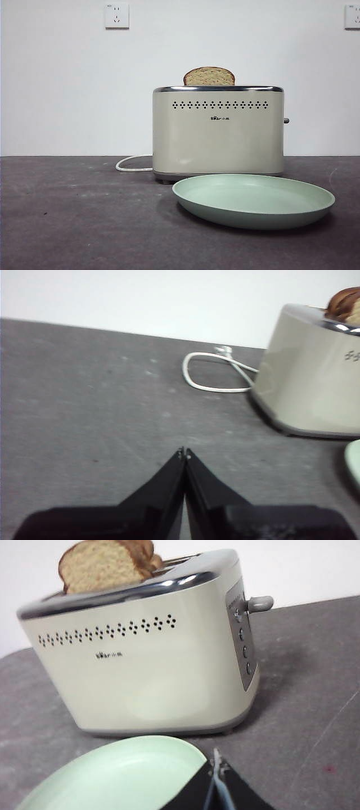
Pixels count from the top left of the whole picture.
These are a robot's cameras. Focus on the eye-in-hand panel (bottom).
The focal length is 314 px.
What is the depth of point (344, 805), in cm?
25.6
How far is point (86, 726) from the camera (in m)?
0.41
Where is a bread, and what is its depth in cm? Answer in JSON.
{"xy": [93, 568], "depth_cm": 33.0}
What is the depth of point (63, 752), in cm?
42.2
